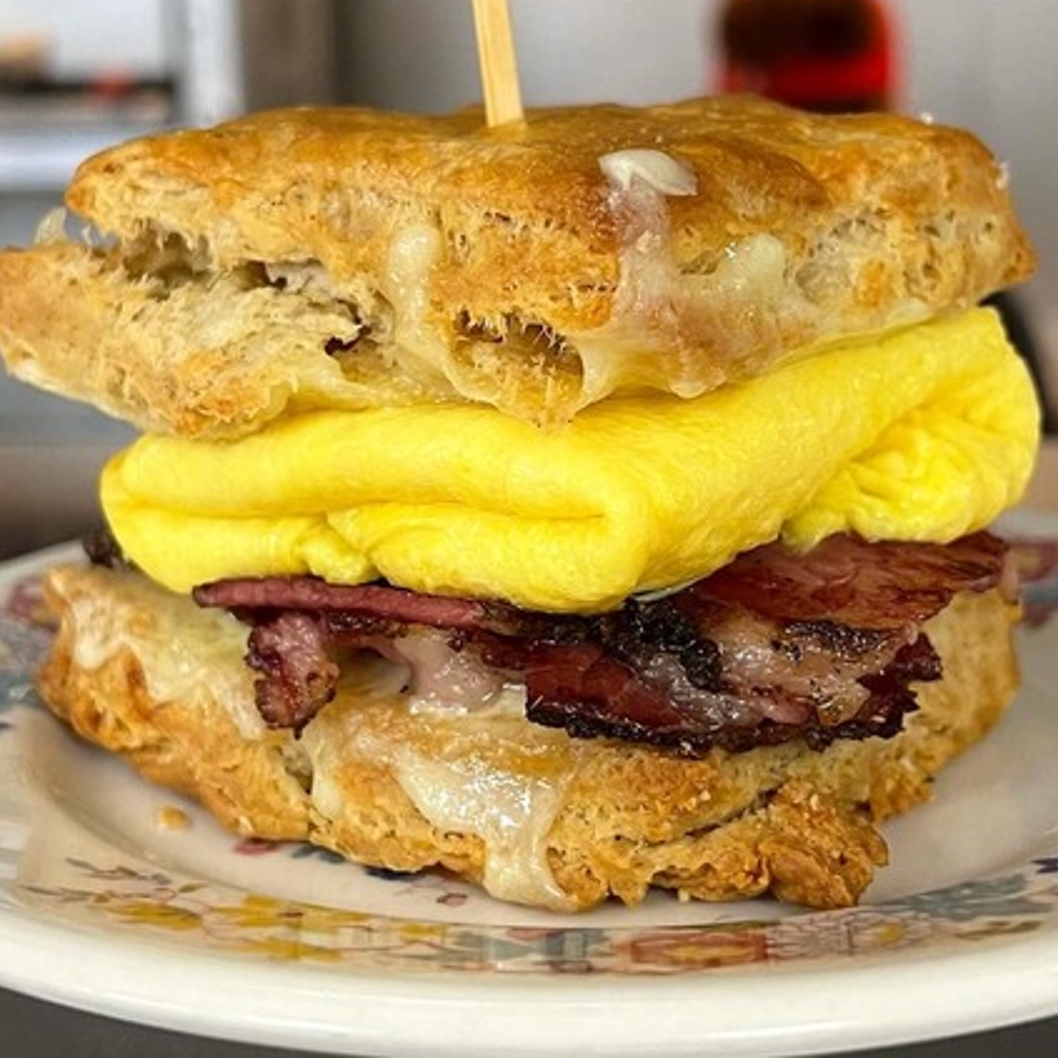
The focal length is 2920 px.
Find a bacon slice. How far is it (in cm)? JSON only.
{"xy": [644, 654], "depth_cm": 29.9}
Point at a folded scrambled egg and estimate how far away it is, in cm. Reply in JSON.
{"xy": [599, 476], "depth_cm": 28.7}
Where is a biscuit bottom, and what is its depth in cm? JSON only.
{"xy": [506, 761], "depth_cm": 30.0}
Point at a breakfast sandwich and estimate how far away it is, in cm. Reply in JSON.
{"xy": [539, 481], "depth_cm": 29.2}
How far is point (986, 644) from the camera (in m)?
0.340
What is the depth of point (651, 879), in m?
0.294
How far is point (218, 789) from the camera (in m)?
0.320
